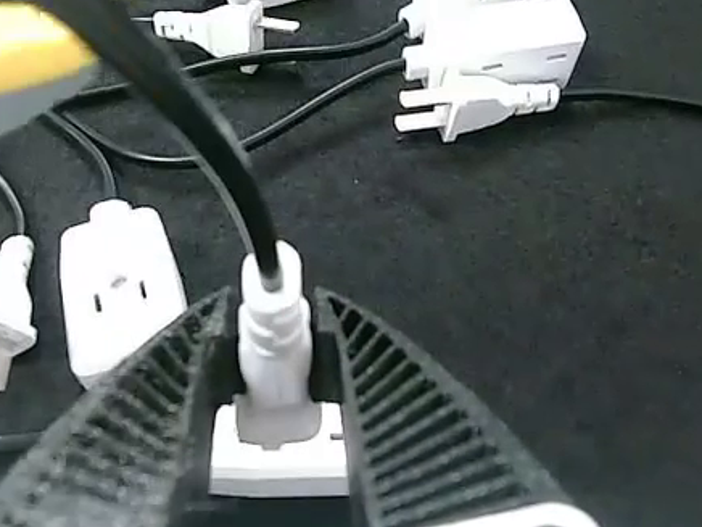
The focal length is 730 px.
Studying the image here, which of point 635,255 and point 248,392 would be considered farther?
point 635,255

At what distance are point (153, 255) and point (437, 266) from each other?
0.082 metres

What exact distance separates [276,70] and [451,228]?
9.0 cm

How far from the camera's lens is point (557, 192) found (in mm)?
232

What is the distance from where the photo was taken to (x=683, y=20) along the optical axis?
0.894 feet

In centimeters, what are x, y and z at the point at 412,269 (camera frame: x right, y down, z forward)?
(1.8, 0.2, 21.9)

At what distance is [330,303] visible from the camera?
124mm

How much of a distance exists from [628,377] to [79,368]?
0.470 ft

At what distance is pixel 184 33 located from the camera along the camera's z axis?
0.256 meters

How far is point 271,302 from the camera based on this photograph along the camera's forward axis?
109 mm

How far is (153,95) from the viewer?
7.3 centimetres

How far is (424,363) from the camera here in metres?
0.106

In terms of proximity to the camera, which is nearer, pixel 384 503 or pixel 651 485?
pixel 384 503

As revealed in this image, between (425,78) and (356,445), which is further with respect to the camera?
(425,78)

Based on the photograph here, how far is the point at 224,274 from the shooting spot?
218mm

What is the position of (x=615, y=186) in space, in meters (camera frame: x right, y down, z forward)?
(0.084, -0.025, 0.234)

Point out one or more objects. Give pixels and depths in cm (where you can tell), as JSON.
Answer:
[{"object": "white two-prong plug", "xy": [272, 332], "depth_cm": 11.0}, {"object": "white outlet socket", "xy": [119, 284], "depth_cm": 19.7}, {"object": "small white socket block", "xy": [282, 455]}]

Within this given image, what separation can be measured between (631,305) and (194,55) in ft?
0.560
